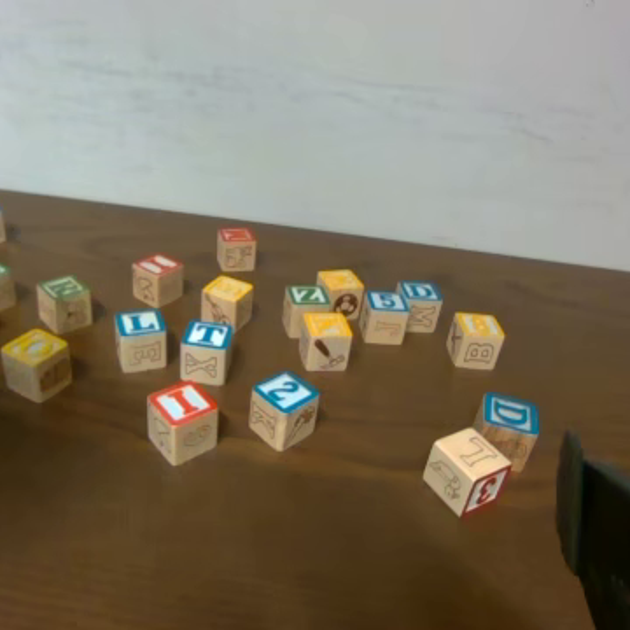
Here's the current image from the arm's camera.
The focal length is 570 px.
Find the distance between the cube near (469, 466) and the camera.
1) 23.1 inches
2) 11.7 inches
2
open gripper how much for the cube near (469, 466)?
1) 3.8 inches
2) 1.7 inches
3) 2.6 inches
2
